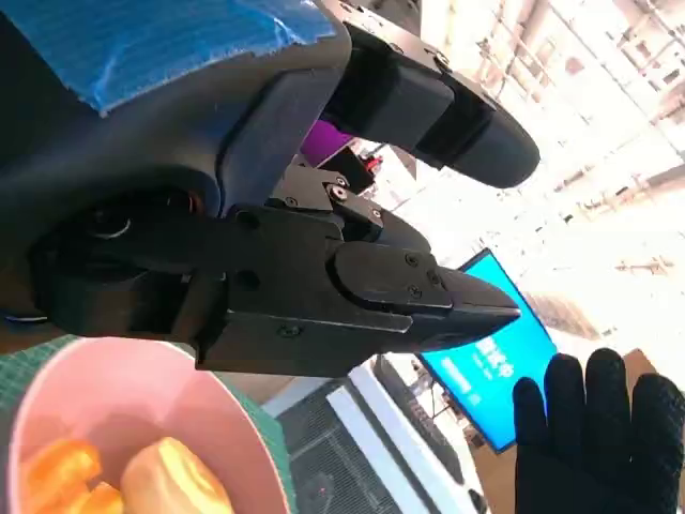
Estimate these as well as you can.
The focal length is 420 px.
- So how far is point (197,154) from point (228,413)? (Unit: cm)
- roughly 30.3 cm
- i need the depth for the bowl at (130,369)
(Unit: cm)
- The camera is 27.7 cm from the bowl at (130,369).
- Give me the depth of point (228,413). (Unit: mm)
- I'd say 327 mm.
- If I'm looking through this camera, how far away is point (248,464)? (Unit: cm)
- 31.8 cm.
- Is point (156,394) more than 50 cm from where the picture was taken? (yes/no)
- no
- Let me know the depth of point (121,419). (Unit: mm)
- It's about 283 mm away.
